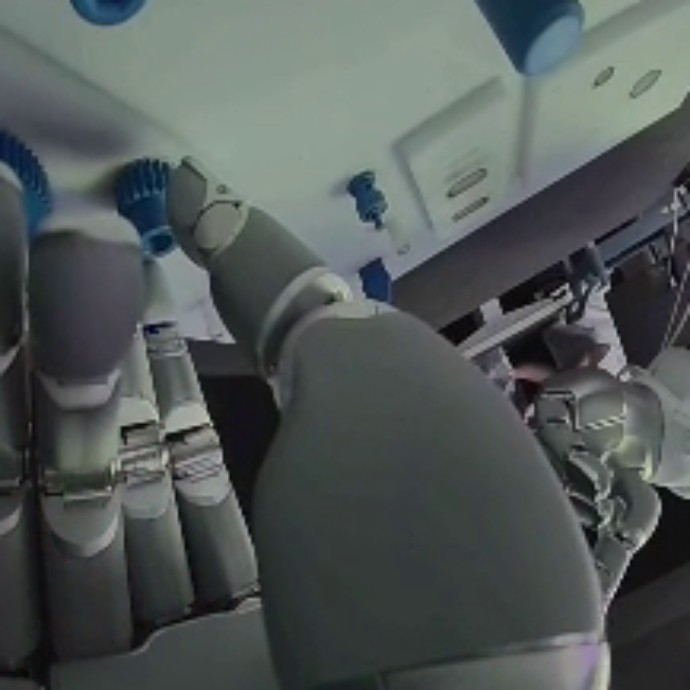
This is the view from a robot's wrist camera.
depth of the spot at pixel (437,220) approx. 10.1 inches
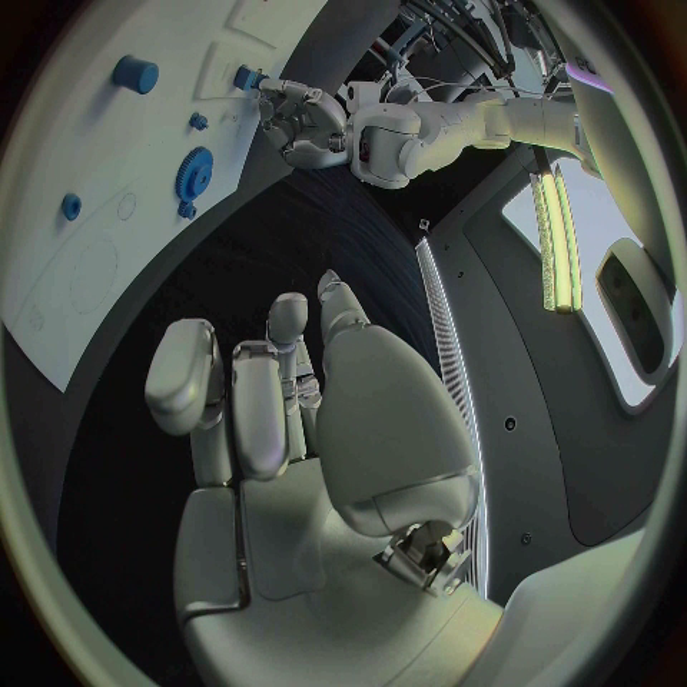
depth of the spot at pixel (475,282) approx. 64.8 inches
